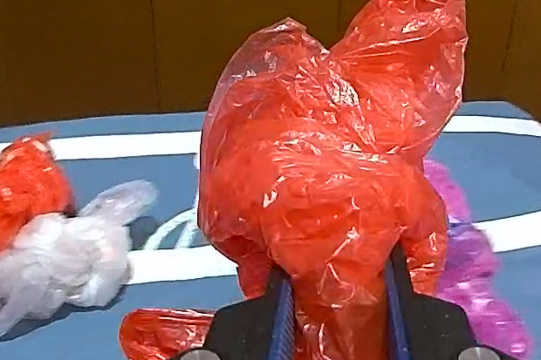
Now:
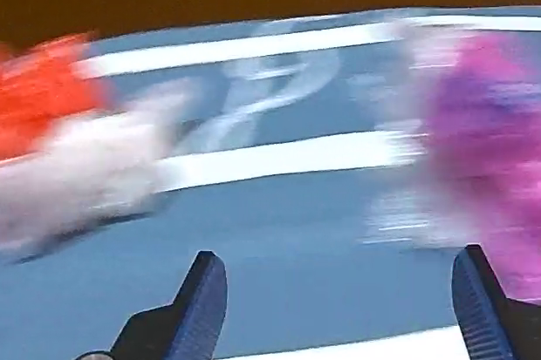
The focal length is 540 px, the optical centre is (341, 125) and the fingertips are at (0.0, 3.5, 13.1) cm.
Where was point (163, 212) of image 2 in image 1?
[123, 303]
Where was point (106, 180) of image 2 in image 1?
[72, 276]
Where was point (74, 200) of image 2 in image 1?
[44, 291]
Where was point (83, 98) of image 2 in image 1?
[54, 199]
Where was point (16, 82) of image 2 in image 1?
out of view
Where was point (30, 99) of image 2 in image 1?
[6, 198]
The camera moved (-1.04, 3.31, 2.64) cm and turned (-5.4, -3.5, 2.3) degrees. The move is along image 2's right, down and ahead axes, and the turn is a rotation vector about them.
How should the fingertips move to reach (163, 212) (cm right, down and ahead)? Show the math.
Same point in image 1: (123, 303)
Lens distortion: too large to triangulate
Depth ≈ 24.8 cm
Right of the camera ≈ -8.6 cm
Down from the camera ≈ 4.2 cm
Offset = (right, down, depth) − fingertips = (-8.6, 4.2, 24.8) − (0.0, 3.5, 13.1) = (-8.6, 0.7, 11.7) cm
Is that point where the fingertips would close? no
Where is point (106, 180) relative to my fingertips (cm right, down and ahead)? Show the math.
Same point in image 1: (72, 276)
Lens distortion: too large to triangulate
Depth ≈ 22.8 cm
Right of the camera ≈ -10.7 cm
Down from the camera ≈ 2.5 cm
Offset = (right, down, depth) − fingertips = (-10.7, 2.5, 22.8) − (0.0, 3.5, 13.1) = (-10.7, -1.0, 9.7) cm
Is that point where the fingertips would close? no
